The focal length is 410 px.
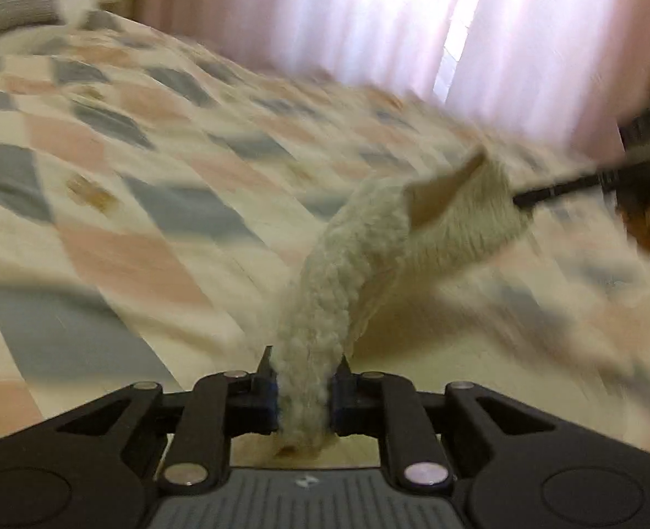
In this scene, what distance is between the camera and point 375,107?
0.79 meters

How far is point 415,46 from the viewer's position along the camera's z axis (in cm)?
160.7

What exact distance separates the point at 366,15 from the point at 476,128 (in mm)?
1060

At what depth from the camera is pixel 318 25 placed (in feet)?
5.28

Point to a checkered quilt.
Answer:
(105,247)

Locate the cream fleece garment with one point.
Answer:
(370, 258)

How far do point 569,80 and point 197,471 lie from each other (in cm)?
211.5

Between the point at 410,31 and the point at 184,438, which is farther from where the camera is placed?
the point at 410,31

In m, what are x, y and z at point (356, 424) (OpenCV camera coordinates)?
(0.008, 0.041, 0.099)

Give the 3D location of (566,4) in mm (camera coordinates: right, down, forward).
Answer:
(1092, -1141, 1319)

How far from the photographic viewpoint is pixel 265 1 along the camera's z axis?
155.1cm

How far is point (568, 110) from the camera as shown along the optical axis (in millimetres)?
1653

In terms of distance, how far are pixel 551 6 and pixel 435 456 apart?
6.538ft

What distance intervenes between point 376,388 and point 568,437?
51 millimetres

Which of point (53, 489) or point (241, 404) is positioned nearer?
point (53, 489)

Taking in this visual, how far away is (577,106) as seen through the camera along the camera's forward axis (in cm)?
163.0

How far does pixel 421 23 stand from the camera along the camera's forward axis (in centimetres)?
153.3

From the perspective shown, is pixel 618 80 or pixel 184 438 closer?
pixel 184 438

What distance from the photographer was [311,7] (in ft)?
5.09
